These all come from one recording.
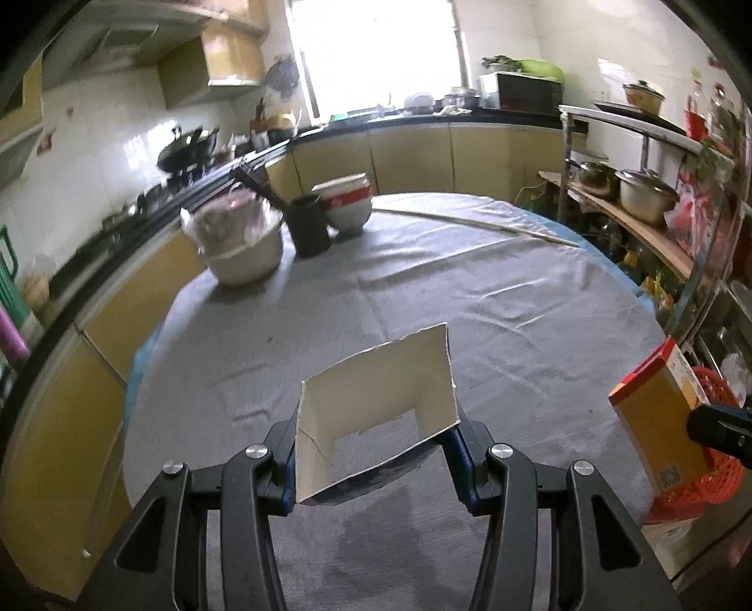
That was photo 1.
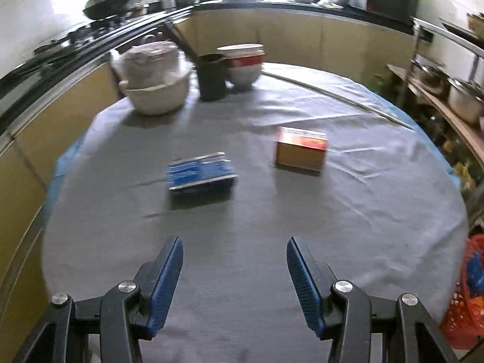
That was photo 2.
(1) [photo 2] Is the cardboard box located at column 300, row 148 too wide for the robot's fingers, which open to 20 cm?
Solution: no
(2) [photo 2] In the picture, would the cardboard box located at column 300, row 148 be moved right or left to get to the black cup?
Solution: left
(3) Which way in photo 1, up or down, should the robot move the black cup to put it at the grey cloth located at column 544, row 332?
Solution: down
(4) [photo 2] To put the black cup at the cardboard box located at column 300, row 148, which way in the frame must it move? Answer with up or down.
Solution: down
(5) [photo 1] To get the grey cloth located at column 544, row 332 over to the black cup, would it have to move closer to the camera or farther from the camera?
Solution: farther
